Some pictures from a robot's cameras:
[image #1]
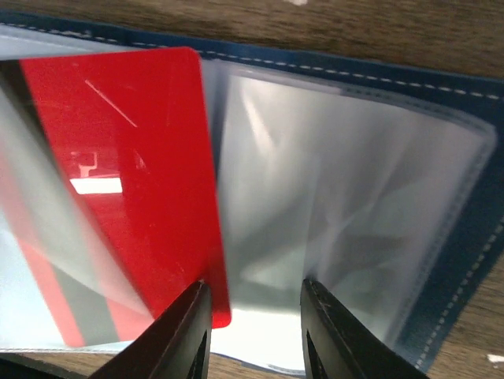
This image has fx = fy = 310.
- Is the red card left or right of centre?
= left
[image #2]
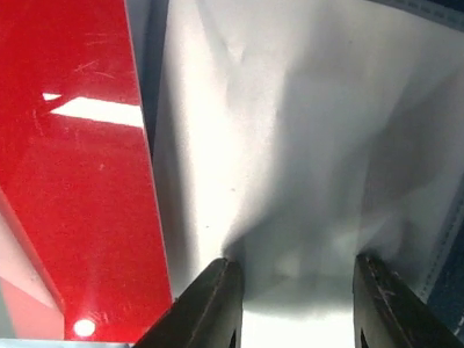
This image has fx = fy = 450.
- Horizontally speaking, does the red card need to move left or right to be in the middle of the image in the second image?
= right
